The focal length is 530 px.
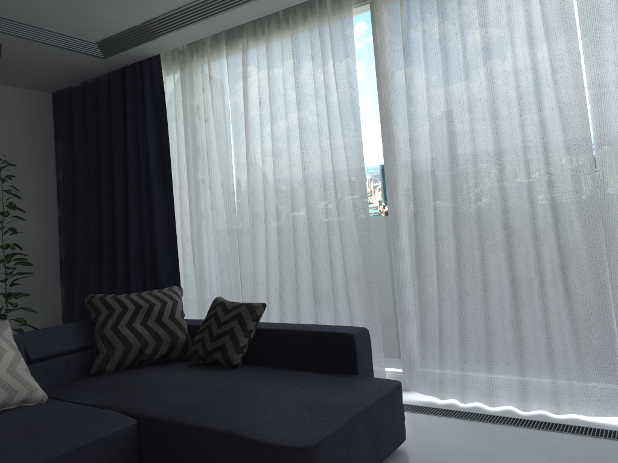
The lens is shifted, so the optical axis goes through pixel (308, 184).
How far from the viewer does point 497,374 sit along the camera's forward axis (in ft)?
9.40

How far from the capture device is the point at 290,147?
3.72 m

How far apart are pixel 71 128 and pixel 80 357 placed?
108 inches

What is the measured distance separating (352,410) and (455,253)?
1.18m

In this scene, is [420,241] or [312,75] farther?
[312,75]

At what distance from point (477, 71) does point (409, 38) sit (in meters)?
0.45

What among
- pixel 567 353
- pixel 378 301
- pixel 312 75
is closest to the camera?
pixel 567 353

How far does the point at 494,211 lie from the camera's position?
9.64 feet

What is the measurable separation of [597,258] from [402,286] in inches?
41.6

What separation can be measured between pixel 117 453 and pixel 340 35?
269cm

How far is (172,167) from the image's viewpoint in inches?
172

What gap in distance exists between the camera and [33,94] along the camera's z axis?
200 inches

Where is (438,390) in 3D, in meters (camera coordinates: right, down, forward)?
(0.74, 1.18, 3.04)

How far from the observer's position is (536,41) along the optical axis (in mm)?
2781

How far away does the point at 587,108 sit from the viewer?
2656mm

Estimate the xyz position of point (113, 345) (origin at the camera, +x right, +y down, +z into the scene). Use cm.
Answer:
(-110, 91, 301)

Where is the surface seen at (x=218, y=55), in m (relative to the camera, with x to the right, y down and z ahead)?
(-0.70, -0.99, 4.12)

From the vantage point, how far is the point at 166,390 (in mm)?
2515

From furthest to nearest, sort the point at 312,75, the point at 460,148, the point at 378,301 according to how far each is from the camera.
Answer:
the point at 312,75
the point at 378,301
the point at 460,148

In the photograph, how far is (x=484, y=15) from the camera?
2.91 meters

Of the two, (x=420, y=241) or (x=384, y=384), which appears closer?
(x=384, y=384)

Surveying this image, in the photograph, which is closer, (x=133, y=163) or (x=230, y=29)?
(x=230, y=29)

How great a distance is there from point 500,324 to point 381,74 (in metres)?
1.61
